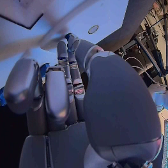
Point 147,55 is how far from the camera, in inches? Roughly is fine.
~20 inches
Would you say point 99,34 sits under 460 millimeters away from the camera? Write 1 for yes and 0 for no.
1
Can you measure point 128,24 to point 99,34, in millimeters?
~140 millimeters
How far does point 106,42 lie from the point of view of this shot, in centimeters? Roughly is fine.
~30 centimeters
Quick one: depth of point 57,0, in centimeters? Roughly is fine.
~7 centimeters
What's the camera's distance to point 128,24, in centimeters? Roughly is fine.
~24 centimeters
